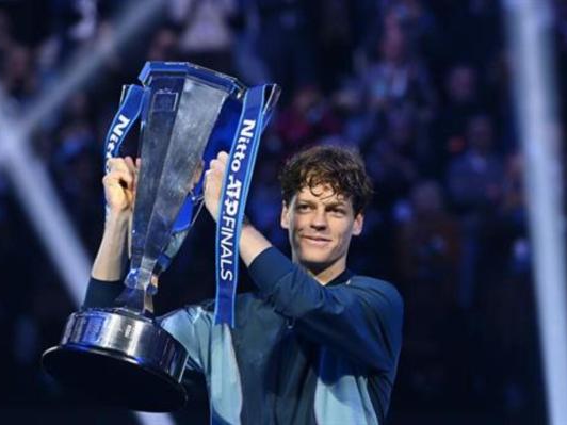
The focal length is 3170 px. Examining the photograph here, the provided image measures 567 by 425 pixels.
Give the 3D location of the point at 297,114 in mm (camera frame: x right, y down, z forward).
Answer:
(83, -567, 18296)

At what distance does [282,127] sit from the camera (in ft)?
59.7

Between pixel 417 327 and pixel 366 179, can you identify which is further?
pixel 417 327

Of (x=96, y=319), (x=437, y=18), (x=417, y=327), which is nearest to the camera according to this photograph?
(x=96, y=319)

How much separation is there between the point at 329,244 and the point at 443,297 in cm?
1019

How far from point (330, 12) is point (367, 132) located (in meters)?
2.49

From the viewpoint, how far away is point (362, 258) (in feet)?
54.5

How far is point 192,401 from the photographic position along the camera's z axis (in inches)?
640

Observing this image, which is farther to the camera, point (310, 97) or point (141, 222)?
point (310, 97)

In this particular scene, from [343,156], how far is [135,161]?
498mm

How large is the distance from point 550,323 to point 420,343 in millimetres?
1051

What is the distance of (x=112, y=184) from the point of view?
670cm

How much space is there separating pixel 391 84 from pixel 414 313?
99.9 inches

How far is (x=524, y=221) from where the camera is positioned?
16807 millimetres

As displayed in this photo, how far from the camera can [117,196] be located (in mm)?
6681

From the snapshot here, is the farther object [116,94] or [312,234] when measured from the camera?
[116,94]

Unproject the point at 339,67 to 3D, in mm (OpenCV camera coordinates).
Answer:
(361, -934, 20408)

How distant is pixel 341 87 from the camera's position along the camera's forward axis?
19.9 m

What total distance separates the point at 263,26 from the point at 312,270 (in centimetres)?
1360

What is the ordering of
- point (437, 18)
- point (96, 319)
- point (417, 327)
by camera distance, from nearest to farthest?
point (96, 319) → point (417, 327) → point (437, 18)

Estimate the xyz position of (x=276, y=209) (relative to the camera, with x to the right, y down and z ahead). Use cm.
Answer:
(-4, -2, 1704)

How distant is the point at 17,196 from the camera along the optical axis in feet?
58.6

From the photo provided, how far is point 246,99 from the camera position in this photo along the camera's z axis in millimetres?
6656
